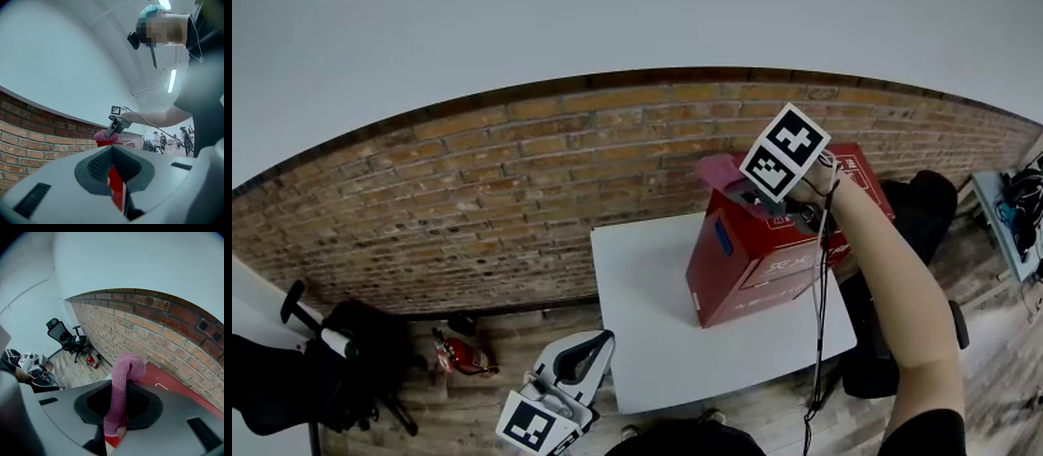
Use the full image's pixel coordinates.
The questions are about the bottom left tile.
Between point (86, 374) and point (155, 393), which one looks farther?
point (86, 374)

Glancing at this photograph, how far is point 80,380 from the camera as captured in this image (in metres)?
1.350

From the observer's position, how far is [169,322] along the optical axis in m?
0.219

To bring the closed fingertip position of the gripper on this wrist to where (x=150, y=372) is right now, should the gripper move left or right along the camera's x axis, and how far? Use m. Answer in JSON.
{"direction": "right", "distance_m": 0.077}

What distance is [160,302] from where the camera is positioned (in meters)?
0.210

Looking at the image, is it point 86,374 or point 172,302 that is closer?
point 172,302

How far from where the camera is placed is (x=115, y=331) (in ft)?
1.996

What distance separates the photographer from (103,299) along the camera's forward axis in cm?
50.0

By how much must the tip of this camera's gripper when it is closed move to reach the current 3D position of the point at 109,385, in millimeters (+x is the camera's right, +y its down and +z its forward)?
(-11, -1, -22)

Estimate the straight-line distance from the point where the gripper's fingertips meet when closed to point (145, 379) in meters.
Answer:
0.065

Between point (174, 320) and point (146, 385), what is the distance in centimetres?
29.1

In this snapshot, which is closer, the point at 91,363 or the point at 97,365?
the point at 91,363

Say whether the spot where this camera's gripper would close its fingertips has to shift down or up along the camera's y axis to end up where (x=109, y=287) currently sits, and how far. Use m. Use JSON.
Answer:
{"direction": "up", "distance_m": 0.271}

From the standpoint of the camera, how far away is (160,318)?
245 millimetres

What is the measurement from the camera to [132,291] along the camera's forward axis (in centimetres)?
28.0

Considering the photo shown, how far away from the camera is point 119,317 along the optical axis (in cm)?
46.6

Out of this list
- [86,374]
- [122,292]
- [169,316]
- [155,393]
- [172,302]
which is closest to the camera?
[155,393]

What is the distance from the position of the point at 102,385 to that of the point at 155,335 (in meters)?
0.352

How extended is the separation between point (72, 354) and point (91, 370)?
85.4 cm

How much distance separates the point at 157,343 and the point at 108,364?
1.309 m

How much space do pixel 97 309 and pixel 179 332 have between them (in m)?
0.719

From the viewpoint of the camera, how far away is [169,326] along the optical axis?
0.227 m

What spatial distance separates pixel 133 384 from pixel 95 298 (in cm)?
72.6

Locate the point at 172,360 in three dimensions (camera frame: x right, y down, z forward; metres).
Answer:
(0.343, 0.094, 0.277)

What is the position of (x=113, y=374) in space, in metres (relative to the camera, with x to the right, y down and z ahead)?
(0.002, 0.045, 0.093)

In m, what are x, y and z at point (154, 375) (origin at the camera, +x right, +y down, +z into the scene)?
(0.090, 0.067, 0.116)

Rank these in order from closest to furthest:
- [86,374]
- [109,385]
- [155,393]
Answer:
[155,393], [109,385], [86,374]
